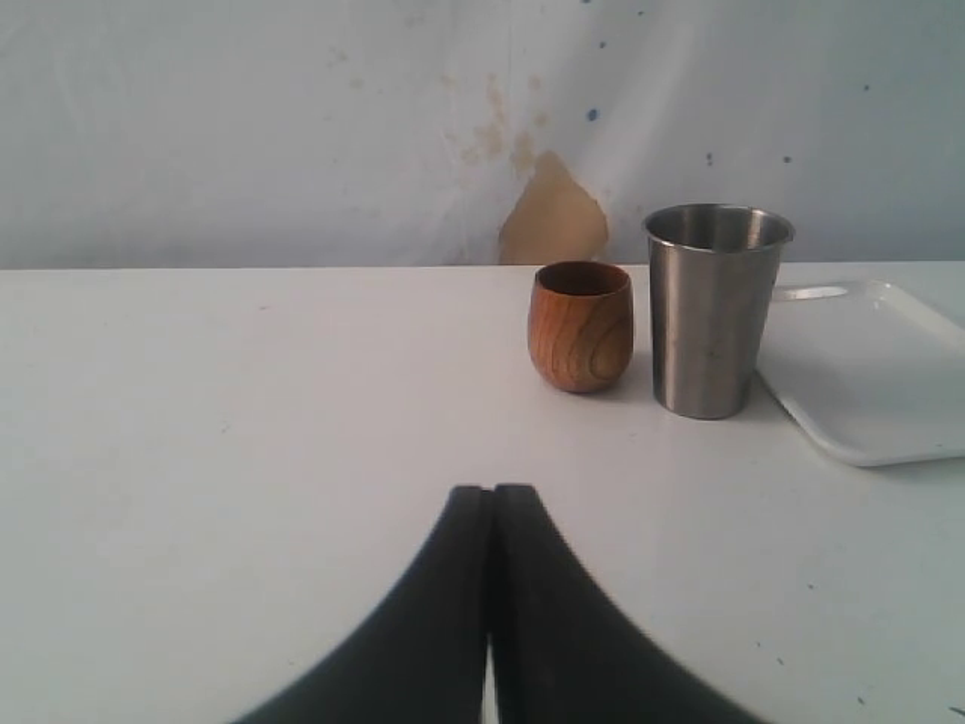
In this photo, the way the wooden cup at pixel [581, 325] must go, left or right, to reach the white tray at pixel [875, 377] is right.
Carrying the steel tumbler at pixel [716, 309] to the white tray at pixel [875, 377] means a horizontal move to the right in the frame.
